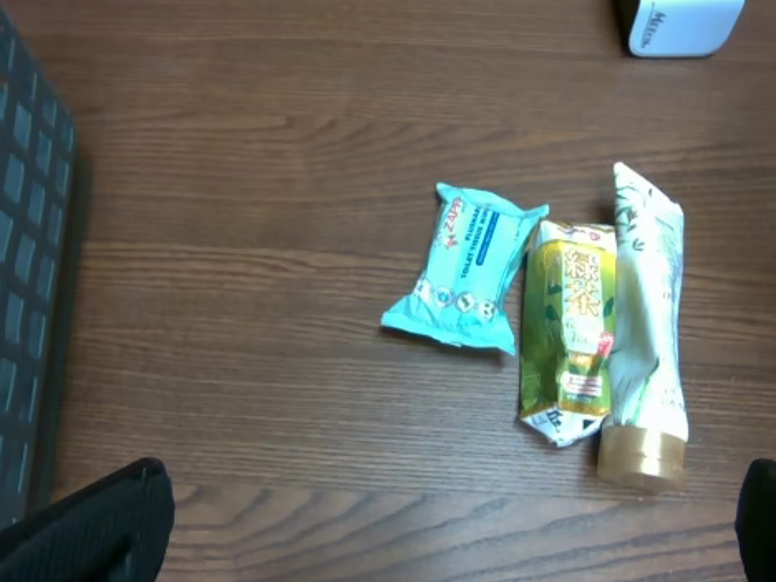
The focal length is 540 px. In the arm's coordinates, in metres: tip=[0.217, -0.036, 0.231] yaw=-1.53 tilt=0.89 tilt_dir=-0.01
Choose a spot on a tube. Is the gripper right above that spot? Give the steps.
Tube: pixel (645, 423)
Spot straight below the gripper: (416, 530)
Error right in the picture ≈ 0.126 m
Error up in the picture ≈ 0.055 m
Picture right, in the arm's axes = (cos(yaw), sin(yaw)) = (cos(-1.53), sin(-1.53)) = (0.041, -0.999)
Picture up, in the arm's axes = (-sin(yaw), cos(yaw)) = (0.999, 0.041)
Move = error right × picture right + error up × picture up = 0.126 × (0.041, -0.999) + 0.055 × (0.999, 0.041) = (0.060, -0.124) m
Goal = tip + move = (0.217, -0.036) + (0.060, -0.124) = (0.277, -0.160) m
Distance to move = √(0.060² + (-0.124)²) = 0.138 m
Lined up (within 0.02 m)? 0.138 ≥ 0.02, so no
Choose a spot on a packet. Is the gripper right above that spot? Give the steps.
Packet: pixel (450, 312)
Spot straight below the gripper: (416, 530)
Error right in the picture ≈ 0.016 m
Error up in the picture ≈ 0.126 m
Picture right, in the arm's axes = (cos(yaw), sin(yaw)) = (cos(-1.53), sin(-1.53)) = (0.041, -0.999)
Picture up, in the arm's axes = (-sin(yaw), cos(yaw)) = (0.999, 0.041)
Move = error right × picture right + error up × picture up = 0.016 × (0.041, -0.999) + 0.126 × (0.999, 0.041) = (0.127, -0.011) m
Goal = tip + move = (0.217, -0.036) + (0.127, -0.011) = (0.344, -0.047) m
Distance to move = √(0.127² + (-0.011)²) = 0.127 m
Lined up (within 0.02 m)? 0.127 ≥ 0.02, so no
